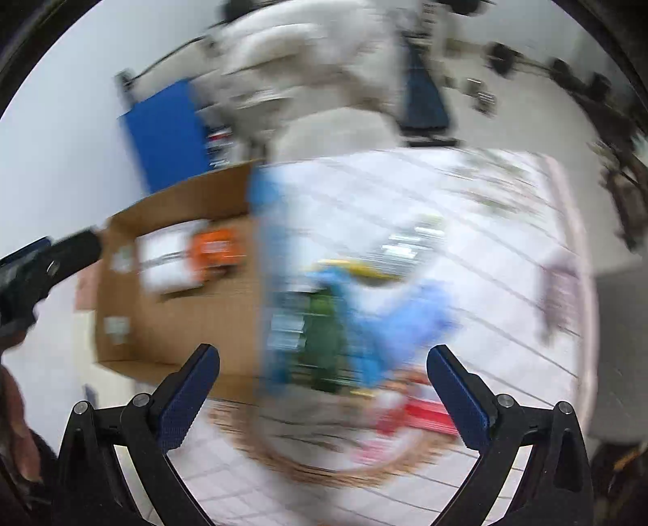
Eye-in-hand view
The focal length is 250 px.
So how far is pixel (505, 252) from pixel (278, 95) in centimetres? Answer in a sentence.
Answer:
As the crow flies, pixel (505, 252) to pixel (278, 95) is 71.8 centimetres.
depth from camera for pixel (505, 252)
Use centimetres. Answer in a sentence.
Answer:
Pixel (505, 252) sits 27.5 centimetres from the camera.
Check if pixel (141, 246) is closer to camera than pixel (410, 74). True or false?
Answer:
True.
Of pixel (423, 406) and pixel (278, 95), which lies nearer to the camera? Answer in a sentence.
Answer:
Of pixel (423, 406) and pixel (278, 95), the shallower in depth is pixel (423, 406).
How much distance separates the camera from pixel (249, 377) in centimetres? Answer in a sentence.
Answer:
Measured from the camera, pixel (249, 377) is 29.1 centimetres away.
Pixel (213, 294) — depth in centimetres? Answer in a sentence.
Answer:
The estimated depth of pixel (213, 294) from the camera is 34.2 centimetres.
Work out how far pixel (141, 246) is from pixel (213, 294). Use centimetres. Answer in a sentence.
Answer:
In the real scene, pixel (141, 246) and pixel (213, 294) are separated by 15.4 centimetres, point to point.
